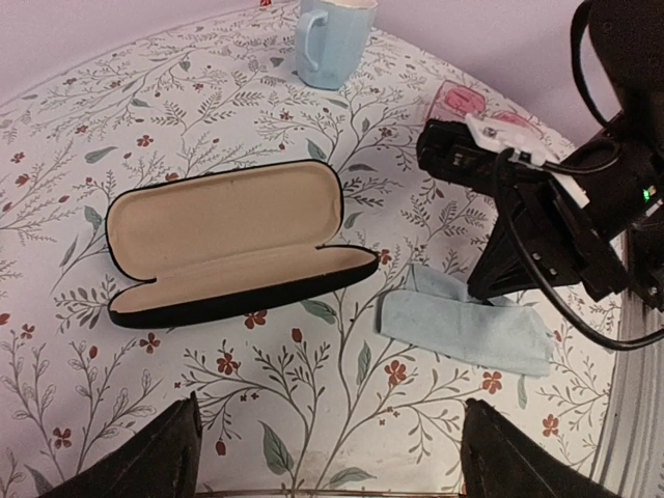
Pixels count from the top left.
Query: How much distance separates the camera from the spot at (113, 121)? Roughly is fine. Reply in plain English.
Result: From where the picture was taken, the spot at (113, 121) is about 30 centimetres away.
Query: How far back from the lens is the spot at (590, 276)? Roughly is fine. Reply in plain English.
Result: The z-distance from the camera to the spot at (590, 276) is 16 centimetres.
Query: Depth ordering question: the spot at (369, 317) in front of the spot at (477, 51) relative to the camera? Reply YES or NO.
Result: YES
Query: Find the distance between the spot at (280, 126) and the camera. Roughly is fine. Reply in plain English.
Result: The spot at (280, 126) lies at roughly 33 centimetres from the camera.
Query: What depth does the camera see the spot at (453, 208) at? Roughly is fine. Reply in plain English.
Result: The range from the camera to the spot at (453, 208) is 31 centimetres.
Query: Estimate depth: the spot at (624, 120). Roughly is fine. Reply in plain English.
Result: Seen from the camera, the spot at (624, 120) lies at a depth of 14 centimetres.
